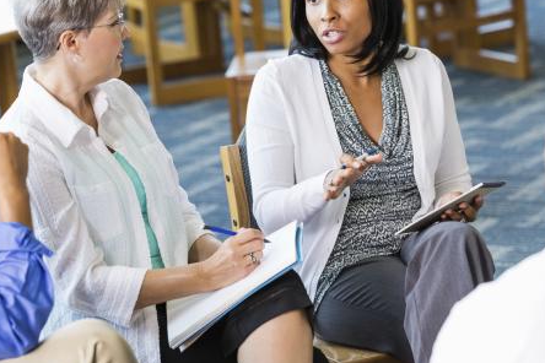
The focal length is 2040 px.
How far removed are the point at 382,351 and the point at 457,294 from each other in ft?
0.88

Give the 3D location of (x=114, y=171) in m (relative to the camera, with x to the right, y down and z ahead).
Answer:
(-0.27, -0.02, 3.54)

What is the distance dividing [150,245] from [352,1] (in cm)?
76

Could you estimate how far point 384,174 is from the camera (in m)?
4.00

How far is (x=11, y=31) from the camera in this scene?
228 inches

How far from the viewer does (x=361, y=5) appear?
13.4ft

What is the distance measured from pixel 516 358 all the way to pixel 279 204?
1603 mm

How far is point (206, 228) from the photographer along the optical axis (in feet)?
12.9

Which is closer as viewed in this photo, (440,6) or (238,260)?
(238,260)

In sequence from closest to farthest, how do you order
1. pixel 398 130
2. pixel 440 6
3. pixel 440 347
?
pixel 440 347 < pixel 398 130 < pixel 440 6

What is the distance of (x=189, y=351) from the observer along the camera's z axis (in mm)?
3547

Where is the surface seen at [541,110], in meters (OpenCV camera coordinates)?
(1.07, -0.28, 8.07)

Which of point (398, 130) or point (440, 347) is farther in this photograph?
point (398, 130)

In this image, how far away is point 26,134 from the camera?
134 inches

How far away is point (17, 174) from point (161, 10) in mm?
9288

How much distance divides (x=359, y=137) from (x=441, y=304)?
620mm

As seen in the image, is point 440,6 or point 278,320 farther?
point 440,6

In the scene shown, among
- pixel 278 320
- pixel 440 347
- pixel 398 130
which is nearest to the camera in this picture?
pixel 440 347

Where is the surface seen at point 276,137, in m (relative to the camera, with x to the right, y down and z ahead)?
(0.01, -0.08, 3.95)

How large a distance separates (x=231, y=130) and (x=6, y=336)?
493cm

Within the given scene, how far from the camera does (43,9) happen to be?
3.50 metres

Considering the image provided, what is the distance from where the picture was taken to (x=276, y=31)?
1008 centimetres

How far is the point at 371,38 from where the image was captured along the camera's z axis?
4.12 meters
